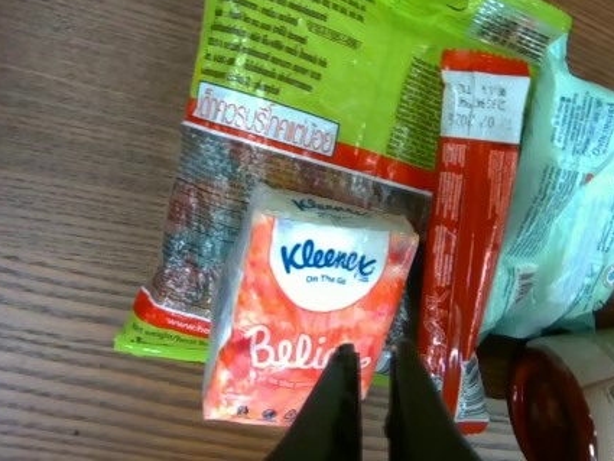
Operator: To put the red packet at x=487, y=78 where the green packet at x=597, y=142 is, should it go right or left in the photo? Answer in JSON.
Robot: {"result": "right"}
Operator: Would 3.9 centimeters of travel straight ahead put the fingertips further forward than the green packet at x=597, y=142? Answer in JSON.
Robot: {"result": false}
